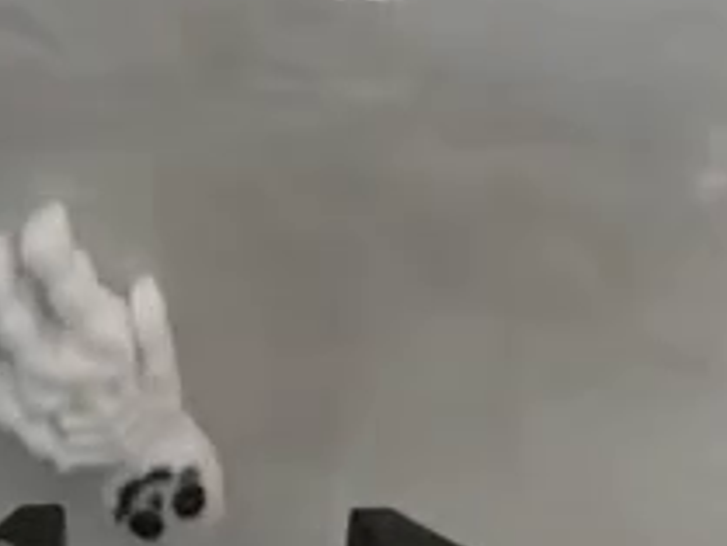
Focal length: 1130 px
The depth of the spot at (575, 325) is 121 mm.
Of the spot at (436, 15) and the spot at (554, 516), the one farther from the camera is the spot at (554, 516).
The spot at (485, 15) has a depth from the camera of 107 mm.
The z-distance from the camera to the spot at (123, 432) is 110 mm.
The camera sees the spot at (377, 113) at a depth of 108 mm.
